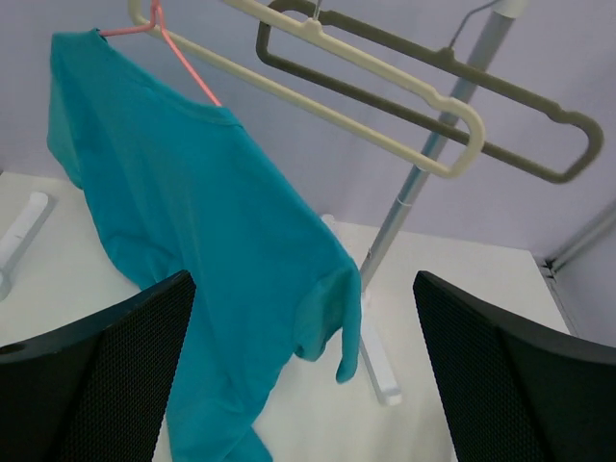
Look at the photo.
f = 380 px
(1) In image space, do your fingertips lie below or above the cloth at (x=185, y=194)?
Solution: The fingertips appear below the cloth at (x=185, y=194) in the image.
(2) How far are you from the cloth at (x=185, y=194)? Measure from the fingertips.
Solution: From the end effector fingertips to the cloth it is 10.6 inches.
